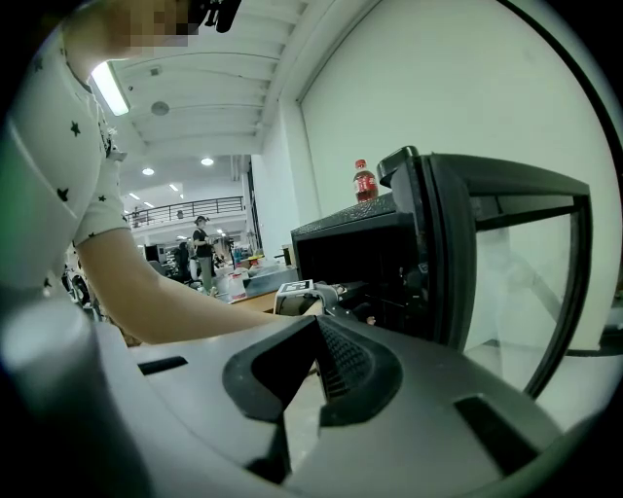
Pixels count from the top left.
[request] Give me the range from the camera to the point at <265, 215>. I need it in metres. Return JSON.
[reply] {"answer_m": 2.43}
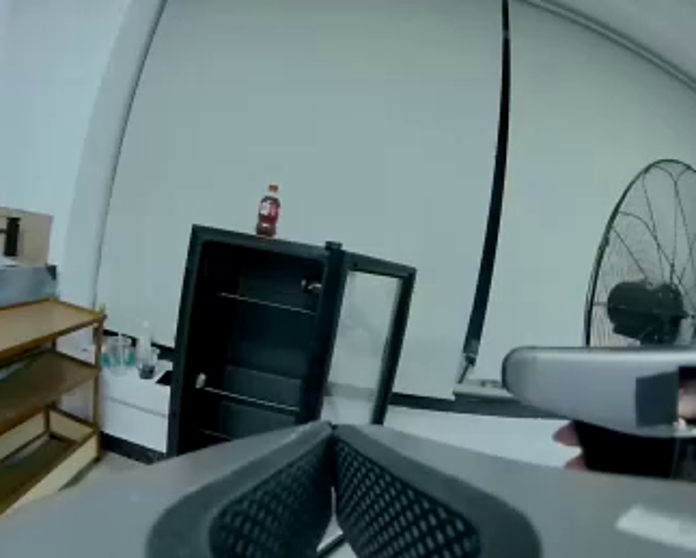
[request] Give me the range from the camera to the point at <548, 89>. I need it in metres. Return JSON.
[reply] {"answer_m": 1.36}
